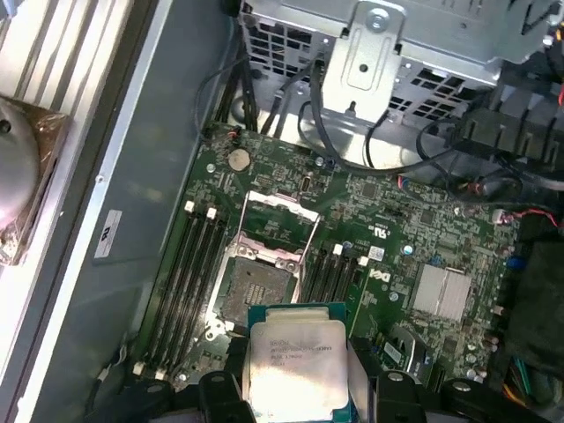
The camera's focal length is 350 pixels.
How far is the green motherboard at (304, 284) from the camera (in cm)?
31.9
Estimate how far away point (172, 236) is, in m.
0.32
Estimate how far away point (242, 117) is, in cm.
34.4
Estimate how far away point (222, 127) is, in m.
0.33
